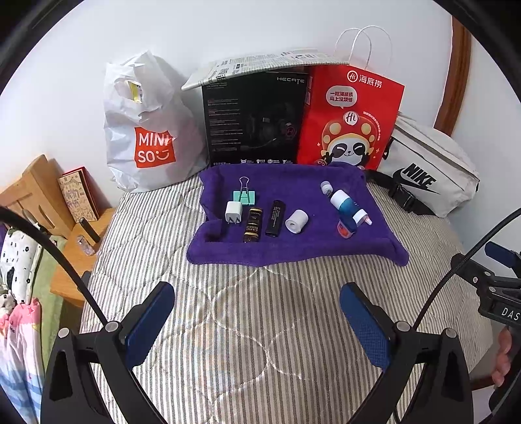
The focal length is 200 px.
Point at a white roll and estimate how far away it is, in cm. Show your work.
Location: (295, 222)
Edges: (289, 230), (305, 212)
Size in the image = √((305 - 289)² + (230 - 212)²) = 24 px
Physical size ≈ 4.2 cm
Distance from the camera = focal length × physical size / size in the image = 200 × 4.2 / 24 = 35.0 cm
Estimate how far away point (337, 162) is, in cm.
42.7
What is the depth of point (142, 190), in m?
0.41
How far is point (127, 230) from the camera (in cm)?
34.7
